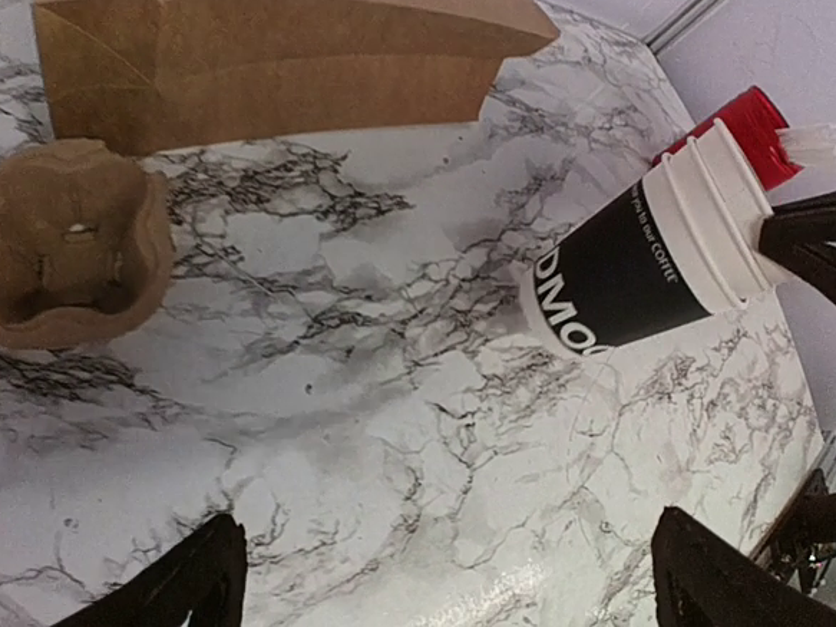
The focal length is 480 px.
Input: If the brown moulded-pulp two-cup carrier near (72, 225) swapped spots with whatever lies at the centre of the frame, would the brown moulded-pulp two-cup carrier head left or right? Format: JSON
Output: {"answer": "right"}
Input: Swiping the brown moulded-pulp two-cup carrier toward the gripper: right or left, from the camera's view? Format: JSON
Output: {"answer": "right"}
